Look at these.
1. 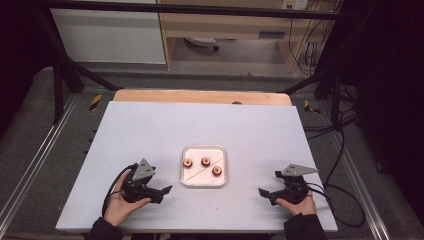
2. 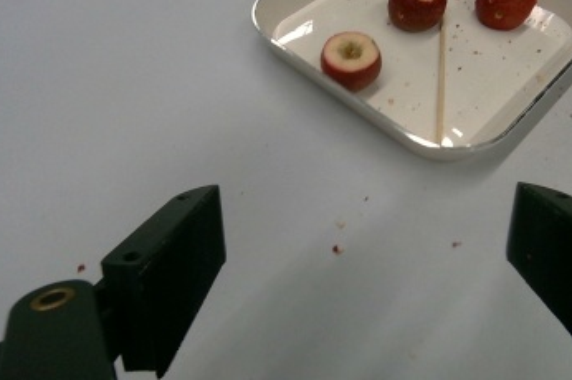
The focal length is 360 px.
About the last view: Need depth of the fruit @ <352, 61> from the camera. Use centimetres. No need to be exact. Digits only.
17
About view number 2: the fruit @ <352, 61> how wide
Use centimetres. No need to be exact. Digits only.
3
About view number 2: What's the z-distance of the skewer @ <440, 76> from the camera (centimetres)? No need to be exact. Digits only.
18
